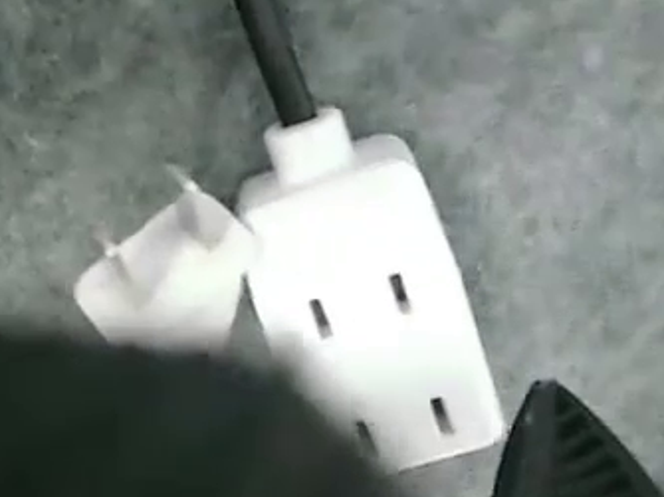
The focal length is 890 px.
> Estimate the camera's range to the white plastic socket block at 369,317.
The white plastic socket block at 369,317 sits about 135 mm away.
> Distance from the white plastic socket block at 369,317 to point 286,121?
Somewhere around 32 mm.
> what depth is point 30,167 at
Estimated at 141 mm.
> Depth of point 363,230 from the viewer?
Depth: 130 mm.
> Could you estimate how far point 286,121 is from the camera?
Looks like 134 mm.
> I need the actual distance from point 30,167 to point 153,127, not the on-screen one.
About 21 mm.
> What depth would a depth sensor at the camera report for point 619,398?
Close to 168 mm.
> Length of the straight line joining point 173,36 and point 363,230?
Best guess: 41 mm.
